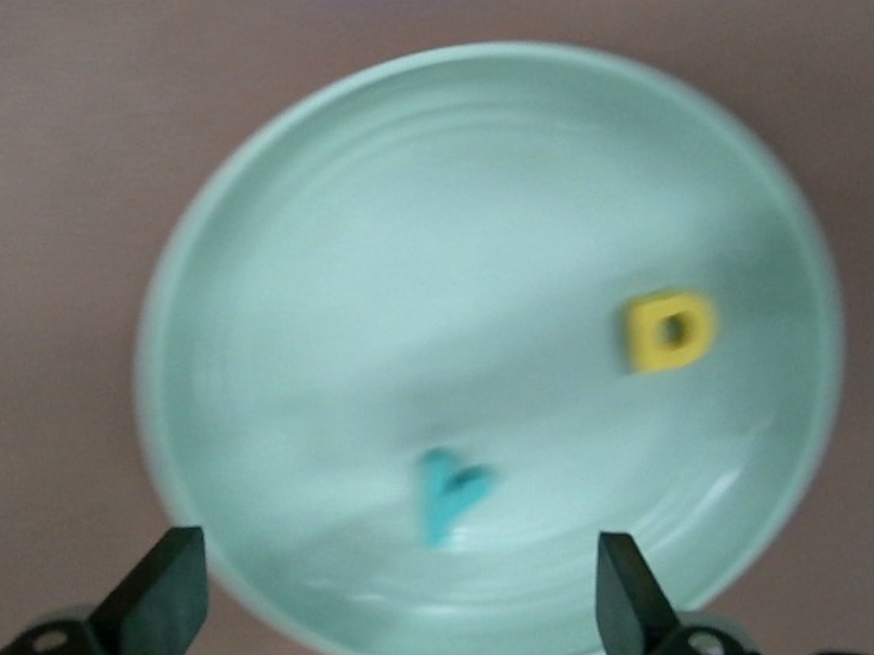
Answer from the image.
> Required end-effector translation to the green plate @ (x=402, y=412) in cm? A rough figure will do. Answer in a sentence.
Relative to the gripper's fingertips, the green plate is positioned 0 cm left, 2 cm up and 5 cm forward.
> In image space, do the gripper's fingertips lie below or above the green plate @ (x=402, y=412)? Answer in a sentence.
In the image, the gripper's fingertips are below the green plate @ (x=402, y=412).
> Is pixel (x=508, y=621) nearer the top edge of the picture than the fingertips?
No.
